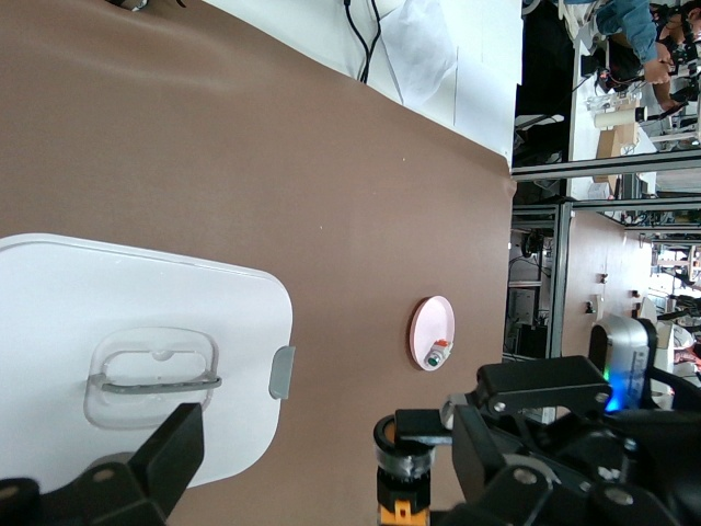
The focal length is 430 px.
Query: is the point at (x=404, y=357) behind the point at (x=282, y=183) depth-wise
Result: Yes
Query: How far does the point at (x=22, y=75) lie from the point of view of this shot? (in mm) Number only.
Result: 436
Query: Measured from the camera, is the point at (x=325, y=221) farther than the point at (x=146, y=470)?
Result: Yes
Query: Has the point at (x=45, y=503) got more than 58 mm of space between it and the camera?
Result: Yes
